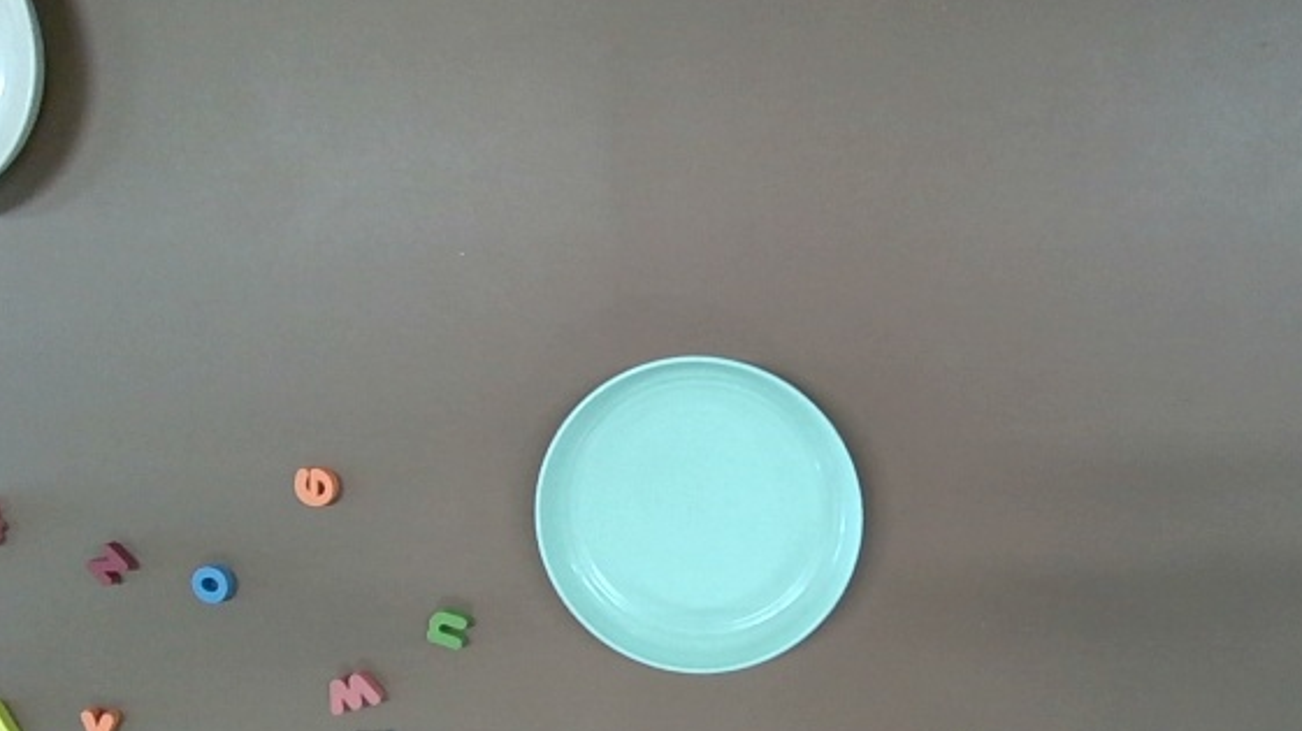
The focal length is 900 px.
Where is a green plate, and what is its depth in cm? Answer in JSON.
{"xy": [699, 514], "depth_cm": 56.4}
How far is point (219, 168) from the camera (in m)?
0.549
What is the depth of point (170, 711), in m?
0.618
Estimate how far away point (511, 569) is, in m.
0.584
